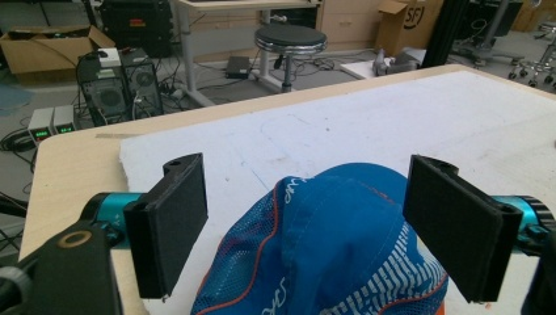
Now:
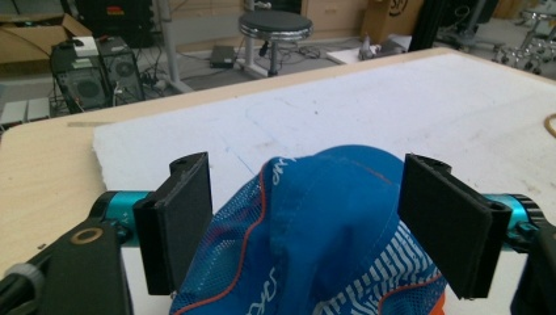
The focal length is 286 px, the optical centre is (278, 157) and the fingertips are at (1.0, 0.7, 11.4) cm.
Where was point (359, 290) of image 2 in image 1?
[359, 301]
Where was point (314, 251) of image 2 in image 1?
[320, 265]
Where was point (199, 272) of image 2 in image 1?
[217, 279]
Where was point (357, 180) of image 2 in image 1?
[360, 202]
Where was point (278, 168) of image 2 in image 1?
[290, 188]
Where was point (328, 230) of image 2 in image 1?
[333, 247]
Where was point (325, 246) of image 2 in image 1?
[330, 261]
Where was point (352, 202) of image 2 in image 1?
[355, 222]
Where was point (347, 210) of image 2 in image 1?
[350, 230]
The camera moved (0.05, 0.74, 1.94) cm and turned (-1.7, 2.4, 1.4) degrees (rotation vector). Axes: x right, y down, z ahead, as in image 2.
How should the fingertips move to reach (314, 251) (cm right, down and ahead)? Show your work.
In image 1: (320, 265)
Lens distortion: small
Corrected for the turn = (320, 265) rotated by (1.7, -2.4, -1.4) degrees = (310, 254)
Shift in x = 310 - 314 = -4 px, too small to triangulate
Estimated depth ≈ 12.1 cm
Right of the camera = (x - centre x) · depth / focal length = (314 - 278) · 12.1 / 286 = 1.5 cm
Down from the camera = (y - centre y) · depth / focal length = (251 - 157) · 12.1 / 286 = 4.0 cm
Offset = (right, down, depth) - fingertips = (1.5, 4.0, 12.1) - (1.0, 0.7, 11.4) = (0.5, 3.3, 0.7) cm
Between the fingers? no
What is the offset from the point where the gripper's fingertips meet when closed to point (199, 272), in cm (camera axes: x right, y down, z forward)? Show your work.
In image 1: (217, 279)
Lens distortion: small
Corrected for the turn = (217, 279) rotated by (1.7, -2.4, -1.4) degrees = (208, 272)
Shift in x = 208 - 199 = 9 px, too small to triangulate
Estimated depth ≈ 16.0 cm
Right of the camera = (x - centre x) · depth / focal length = (199 - 278) · 16.0 / 286 = -4.4 cm
Down from the camera = (y - centre y) · depth / focal length = (272 - 157) · 16.0 / 286 = 6.4 cm
Offset = (right, down, depth) - fingertips = (-4.4, 6.4, 16.0) - (1.0, 0.7, 11.4) = (-5.4, 5.7, 4.6) cm
Between the fingers? no
